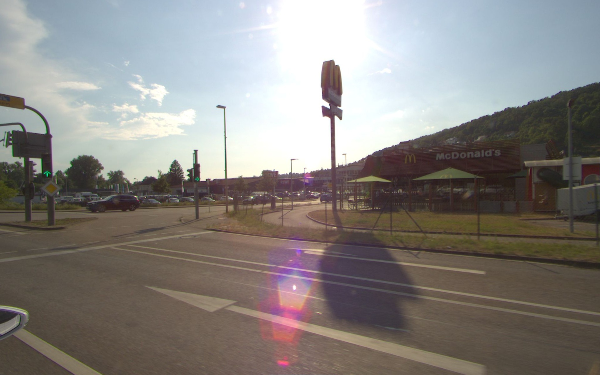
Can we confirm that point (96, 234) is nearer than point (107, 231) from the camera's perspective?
Yes

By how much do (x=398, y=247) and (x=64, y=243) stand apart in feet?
34.0

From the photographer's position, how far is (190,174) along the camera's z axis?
18.9m

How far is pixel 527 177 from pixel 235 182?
46114 millimetres

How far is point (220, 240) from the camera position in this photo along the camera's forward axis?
10279 mm

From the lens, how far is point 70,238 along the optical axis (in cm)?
1090

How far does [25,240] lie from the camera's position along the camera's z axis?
1040 cm

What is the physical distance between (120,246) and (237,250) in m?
3.71

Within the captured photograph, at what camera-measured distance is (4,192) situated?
34431mm

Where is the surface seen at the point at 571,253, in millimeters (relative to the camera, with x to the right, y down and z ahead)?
(6271, 1337, 7103)

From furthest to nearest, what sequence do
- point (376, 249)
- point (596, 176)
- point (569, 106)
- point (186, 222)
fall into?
point (596, 176)
point (186, 222)
point (569, 106)
point (376, 249)

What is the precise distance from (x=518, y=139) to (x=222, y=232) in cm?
2880

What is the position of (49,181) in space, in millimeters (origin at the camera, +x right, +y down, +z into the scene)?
(-12152, -544, 14840)

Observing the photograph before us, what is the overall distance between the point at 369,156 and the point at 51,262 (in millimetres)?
34808

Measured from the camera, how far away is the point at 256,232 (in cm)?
1168

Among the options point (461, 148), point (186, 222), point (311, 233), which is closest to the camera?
point (311, 233)

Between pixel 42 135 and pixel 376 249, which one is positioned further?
pixel 42 135

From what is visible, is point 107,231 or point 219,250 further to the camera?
point 107,231

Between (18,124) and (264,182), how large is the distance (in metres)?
49.1

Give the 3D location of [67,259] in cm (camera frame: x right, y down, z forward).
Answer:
(-563, 153, 740)

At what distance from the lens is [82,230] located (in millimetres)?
13495

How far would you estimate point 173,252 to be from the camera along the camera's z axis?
817 centimetres

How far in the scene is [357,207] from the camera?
2644cm
